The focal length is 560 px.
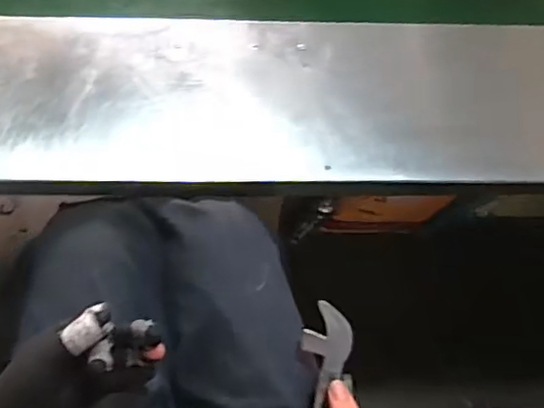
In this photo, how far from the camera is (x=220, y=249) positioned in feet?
1.909

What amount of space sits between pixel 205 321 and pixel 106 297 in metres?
0.103

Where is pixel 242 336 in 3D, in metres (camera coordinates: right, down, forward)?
(-0.036, 0.121, 0.571)

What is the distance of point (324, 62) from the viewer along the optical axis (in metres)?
0.709

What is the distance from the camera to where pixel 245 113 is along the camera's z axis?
640 millimetres

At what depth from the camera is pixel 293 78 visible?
683 millimetres

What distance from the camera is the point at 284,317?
0.585 meters

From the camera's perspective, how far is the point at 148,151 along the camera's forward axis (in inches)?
23.40

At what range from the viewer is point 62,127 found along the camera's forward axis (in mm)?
585

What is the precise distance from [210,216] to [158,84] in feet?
0.560

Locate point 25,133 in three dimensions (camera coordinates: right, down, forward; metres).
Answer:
(-0.273, -0.076, 0.570)

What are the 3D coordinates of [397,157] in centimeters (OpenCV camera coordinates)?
(13.5, -6.1, 68.8)

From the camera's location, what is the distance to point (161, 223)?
1.946 feet

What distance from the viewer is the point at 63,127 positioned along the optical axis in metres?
0.586
